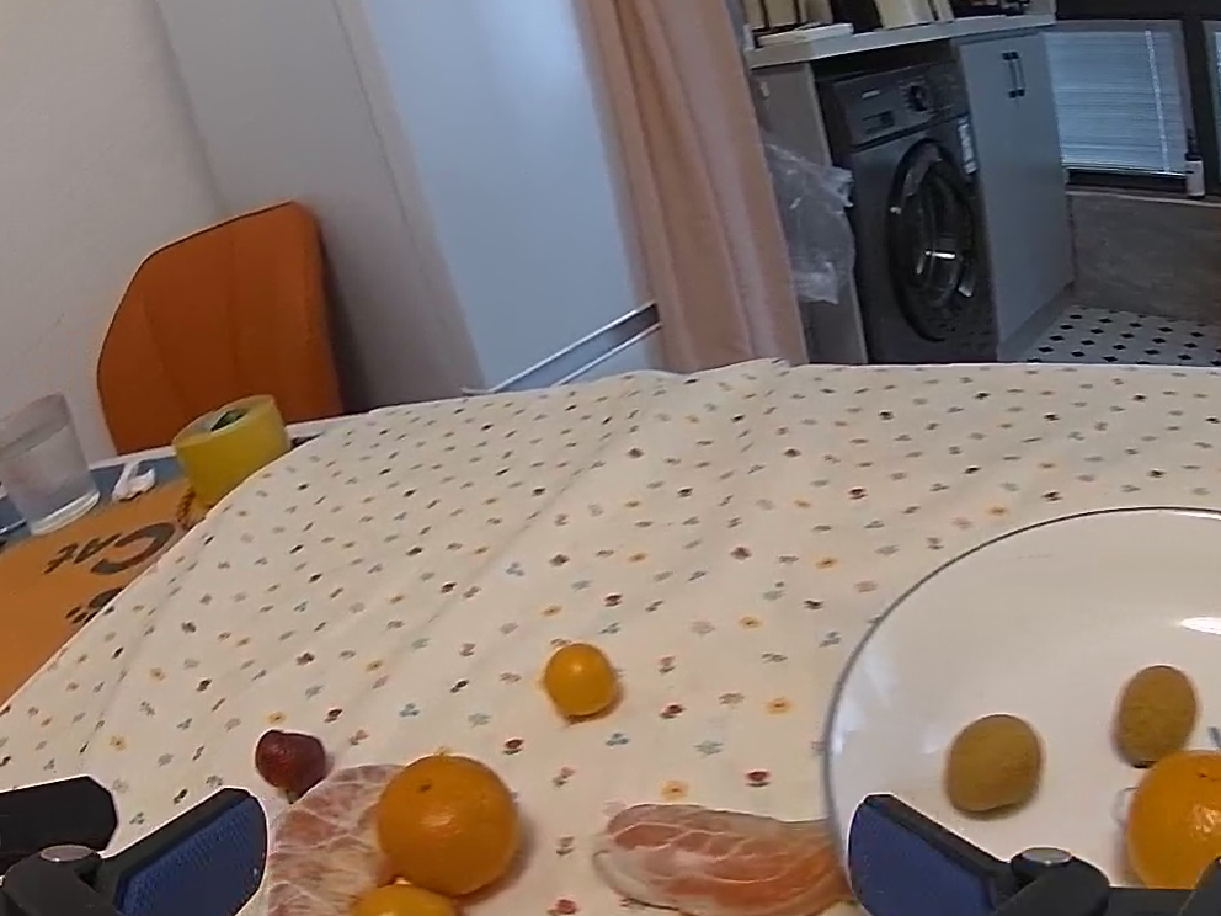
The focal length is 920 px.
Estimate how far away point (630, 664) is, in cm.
33.6
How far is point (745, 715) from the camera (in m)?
0.296
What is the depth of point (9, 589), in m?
0.605
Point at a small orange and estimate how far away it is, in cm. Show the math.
Pixel: (577, 675)
Opposite edges: (559, 647), (602, 714)
Size in pixels = sqrt((602 - 559)^2 + (714 - 647)^2) = 80 px
True size ≈ 2.7 cm
Distance = focal length * true size / size in pixels = 920 * 2.7 / 80 = 31.1 cm
